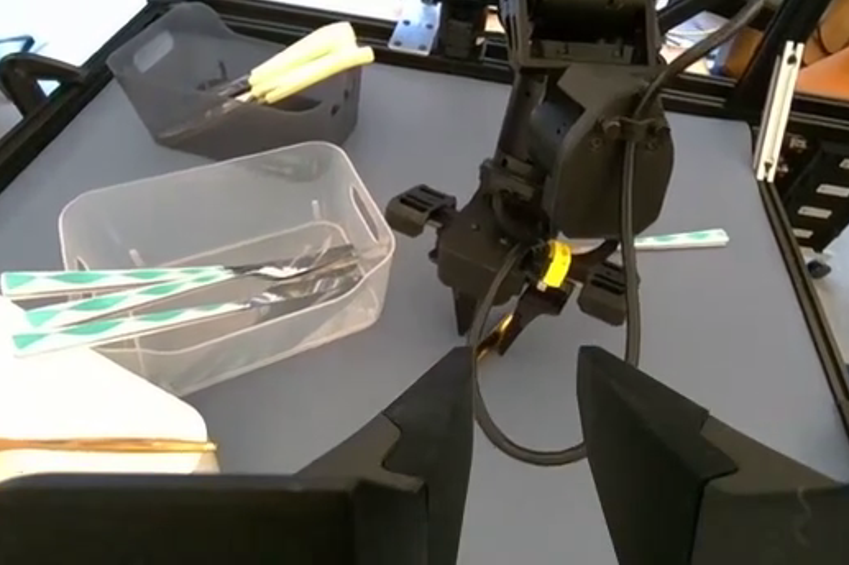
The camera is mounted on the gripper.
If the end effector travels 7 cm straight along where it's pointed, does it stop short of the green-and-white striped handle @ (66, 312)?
yes
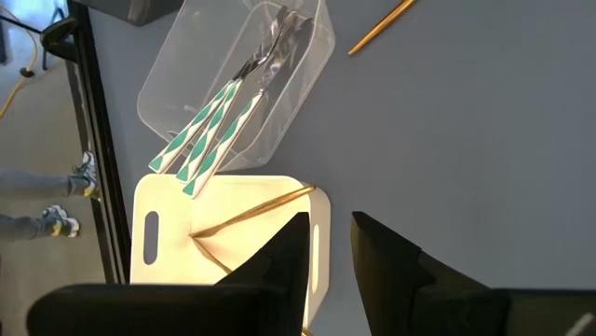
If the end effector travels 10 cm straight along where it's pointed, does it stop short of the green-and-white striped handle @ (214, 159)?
yes
